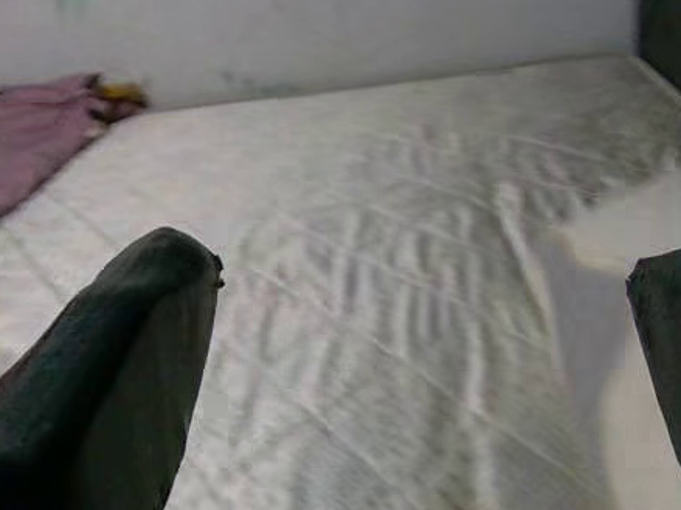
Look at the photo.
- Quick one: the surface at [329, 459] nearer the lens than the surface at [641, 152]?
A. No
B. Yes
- B.
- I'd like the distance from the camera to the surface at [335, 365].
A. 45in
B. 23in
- B.
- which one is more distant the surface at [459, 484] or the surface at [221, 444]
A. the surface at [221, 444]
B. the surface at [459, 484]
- A.
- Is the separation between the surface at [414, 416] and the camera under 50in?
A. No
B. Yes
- B.
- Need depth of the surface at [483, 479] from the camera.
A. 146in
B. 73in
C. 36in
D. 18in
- D.
